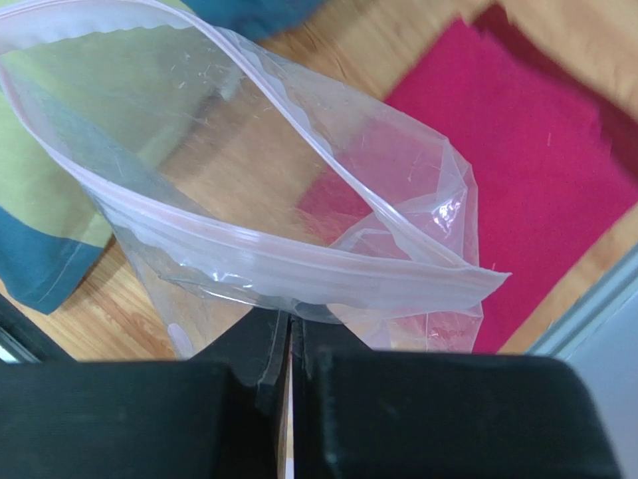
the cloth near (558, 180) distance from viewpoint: 38.3 cm.
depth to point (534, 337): 43.0 cm.
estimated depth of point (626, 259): 43.6 cm.
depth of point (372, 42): 39.3 cm.
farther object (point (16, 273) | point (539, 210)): Point (539, 210).
